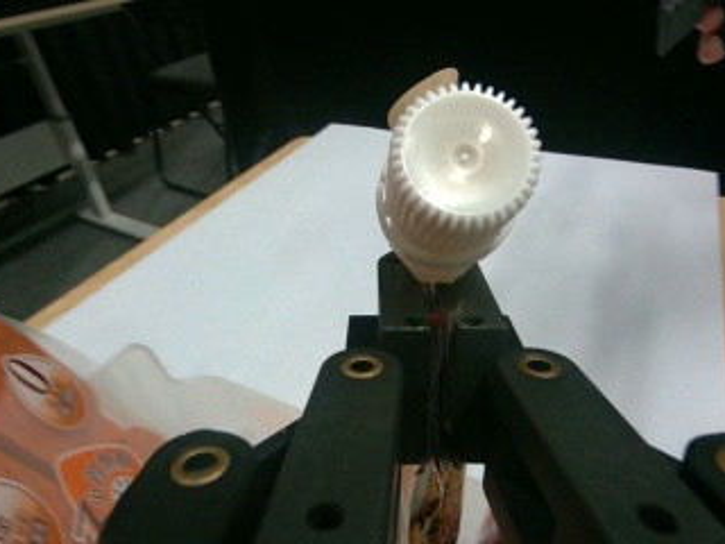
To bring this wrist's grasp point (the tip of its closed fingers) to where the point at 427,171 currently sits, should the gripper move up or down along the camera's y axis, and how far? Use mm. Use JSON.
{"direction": "up", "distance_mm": 24}

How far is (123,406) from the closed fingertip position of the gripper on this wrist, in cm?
20.1

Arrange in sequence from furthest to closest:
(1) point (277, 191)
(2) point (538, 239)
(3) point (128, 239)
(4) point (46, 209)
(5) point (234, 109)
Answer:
(4) point (46, 209), (3) point (128, 239), (5) point (234, 109), (1) point (277, 191), (2) point (538, 239)

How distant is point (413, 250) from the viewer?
86 mm

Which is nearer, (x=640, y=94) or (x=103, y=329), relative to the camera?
(x=103, y=329)

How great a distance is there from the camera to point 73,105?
2119 millimetres

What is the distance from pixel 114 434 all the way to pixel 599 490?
217mm

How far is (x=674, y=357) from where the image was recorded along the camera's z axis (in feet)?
1.121

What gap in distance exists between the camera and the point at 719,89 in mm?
951

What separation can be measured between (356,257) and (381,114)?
1067 mm

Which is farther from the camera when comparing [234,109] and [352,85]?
[234,109]

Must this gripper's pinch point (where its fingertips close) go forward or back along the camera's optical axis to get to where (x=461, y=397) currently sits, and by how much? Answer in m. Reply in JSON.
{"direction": "back", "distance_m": 0.032}

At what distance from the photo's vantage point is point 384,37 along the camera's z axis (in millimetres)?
1301

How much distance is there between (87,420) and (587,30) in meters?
1.160

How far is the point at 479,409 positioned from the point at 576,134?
1227mm

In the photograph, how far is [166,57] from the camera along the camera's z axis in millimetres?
2388

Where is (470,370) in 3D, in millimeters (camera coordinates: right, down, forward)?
(18, 16, 80)

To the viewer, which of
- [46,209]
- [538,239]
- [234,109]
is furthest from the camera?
[46,209]

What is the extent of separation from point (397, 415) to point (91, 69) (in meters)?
2.534

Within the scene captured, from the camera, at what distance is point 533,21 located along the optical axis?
3.527 ft

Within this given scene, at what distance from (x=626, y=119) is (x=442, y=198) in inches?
47.16

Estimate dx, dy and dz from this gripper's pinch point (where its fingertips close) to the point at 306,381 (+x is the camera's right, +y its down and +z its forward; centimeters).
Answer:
(-5.2, 7.0, 23.8)

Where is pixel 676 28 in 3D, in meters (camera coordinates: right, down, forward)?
(0.160, -0.124, 0.244)

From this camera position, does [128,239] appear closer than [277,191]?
No

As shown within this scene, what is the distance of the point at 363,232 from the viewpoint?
1.644 ft

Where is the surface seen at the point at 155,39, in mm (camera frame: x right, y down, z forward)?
(-966, -1084, 2314)

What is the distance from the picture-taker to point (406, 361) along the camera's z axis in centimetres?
8.1
